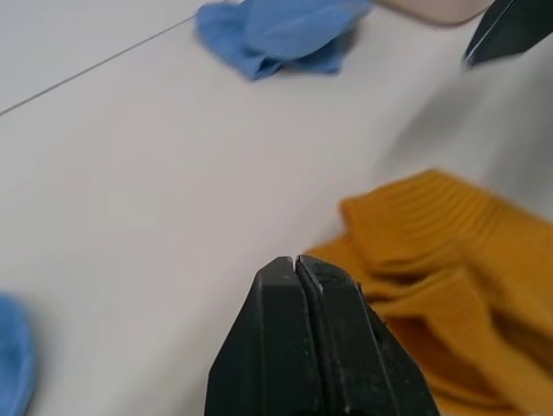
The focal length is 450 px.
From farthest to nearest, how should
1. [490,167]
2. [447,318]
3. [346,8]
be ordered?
1. [346,8]
2. [490,167]
3. [447,318]

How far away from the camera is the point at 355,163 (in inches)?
9.67

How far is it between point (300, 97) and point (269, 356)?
9.38 inches

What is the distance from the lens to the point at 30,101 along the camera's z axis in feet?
0.888

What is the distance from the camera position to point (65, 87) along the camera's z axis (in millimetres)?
281

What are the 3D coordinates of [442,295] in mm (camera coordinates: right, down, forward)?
(54, 28, 149)

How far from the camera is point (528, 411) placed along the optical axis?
131 mm

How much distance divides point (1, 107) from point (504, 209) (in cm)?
27.8

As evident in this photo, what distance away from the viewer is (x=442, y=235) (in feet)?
0.594

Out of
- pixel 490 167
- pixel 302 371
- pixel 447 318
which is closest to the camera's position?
pixel 302 371

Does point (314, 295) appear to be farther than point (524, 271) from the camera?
No

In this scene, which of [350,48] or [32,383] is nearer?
[32,383]

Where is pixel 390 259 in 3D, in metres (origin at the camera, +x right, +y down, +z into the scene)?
(0.042, 0.019, 0.169)

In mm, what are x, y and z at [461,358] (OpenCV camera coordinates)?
(57, 46, 140)

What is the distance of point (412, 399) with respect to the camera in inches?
2.38

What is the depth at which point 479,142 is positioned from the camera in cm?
26.3

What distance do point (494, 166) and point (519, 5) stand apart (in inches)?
3.62

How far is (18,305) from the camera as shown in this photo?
17.9cm

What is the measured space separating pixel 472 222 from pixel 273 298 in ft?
0.456

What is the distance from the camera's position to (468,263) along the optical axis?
16.8 centimetres

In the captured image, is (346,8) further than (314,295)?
Yes

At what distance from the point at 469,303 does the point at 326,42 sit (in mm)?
215
